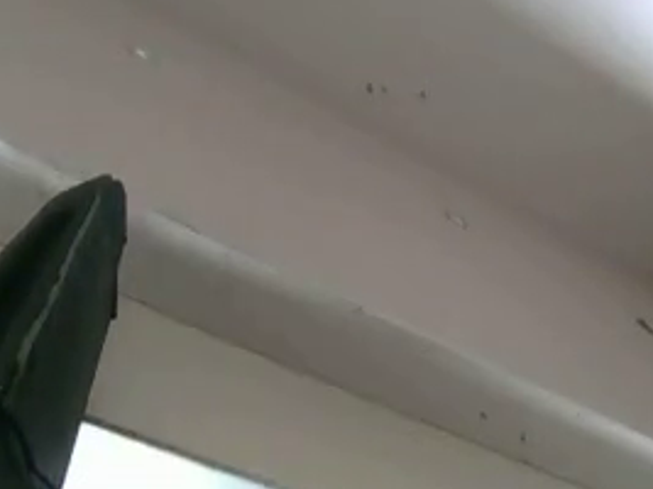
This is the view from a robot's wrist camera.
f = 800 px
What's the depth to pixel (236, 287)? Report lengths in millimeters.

Looks like 150 millimeters.

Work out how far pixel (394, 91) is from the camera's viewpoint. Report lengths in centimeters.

I'd estimate 26.7 centimeters.

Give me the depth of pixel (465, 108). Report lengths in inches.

The depth is 10.8 inches.

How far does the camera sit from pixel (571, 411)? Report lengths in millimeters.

Looks like 171 millimeters.

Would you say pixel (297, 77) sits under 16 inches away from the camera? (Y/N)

Y

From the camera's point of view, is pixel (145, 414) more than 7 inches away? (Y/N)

N

